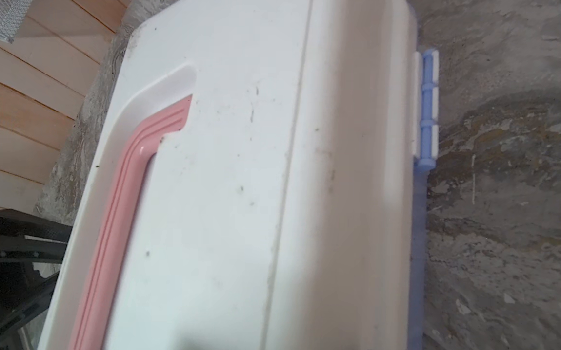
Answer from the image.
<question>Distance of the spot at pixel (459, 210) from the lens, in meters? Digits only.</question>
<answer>0.182</answer>
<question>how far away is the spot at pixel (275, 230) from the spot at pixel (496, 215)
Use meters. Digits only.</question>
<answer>0.140</answer>
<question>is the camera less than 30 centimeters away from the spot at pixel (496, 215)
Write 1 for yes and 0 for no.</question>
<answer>1</answer>
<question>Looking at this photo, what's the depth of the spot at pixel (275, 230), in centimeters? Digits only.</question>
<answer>8.5</answer>
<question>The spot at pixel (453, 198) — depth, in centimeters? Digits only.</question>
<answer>18.6</answer>
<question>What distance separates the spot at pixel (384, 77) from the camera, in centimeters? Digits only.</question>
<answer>12.5</answer>
